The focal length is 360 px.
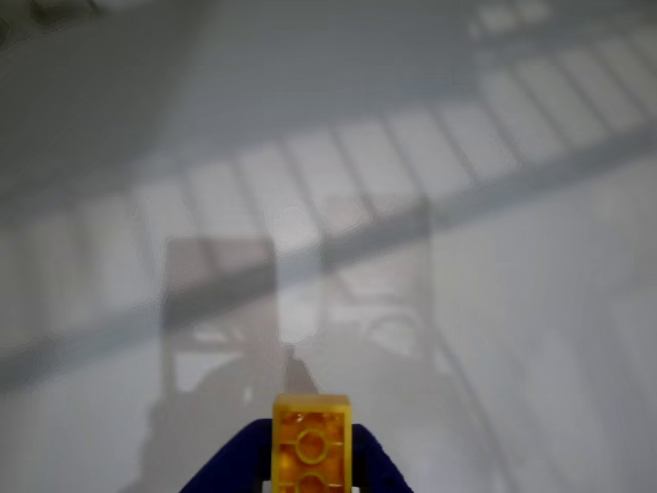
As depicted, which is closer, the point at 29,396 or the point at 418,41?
the point at 29,396

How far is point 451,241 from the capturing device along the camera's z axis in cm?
19.6

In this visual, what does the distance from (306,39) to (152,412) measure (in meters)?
0.245

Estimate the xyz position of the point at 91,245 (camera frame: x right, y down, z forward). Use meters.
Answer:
(-0.129, -0.003, 0.196)

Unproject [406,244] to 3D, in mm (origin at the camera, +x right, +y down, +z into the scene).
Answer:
(44, -4, 196)

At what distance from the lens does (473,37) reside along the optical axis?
0.795 feet

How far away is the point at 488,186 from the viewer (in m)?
0.205

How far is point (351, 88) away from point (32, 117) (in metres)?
0.206

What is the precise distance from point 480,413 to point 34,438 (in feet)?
0.688

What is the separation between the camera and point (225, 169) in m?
0.213

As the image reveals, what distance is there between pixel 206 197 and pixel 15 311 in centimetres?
11.4

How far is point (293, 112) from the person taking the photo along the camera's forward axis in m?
0.227

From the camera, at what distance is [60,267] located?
192 millimetres

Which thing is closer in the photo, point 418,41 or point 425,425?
point 425,425

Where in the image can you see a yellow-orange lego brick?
[311,447]

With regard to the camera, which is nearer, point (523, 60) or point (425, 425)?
point (425, 425)

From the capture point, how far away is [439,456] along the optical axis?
6.38 inches

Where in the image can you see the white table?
(493,266)

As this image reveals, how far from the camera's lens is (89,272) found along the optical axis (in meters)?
0.191
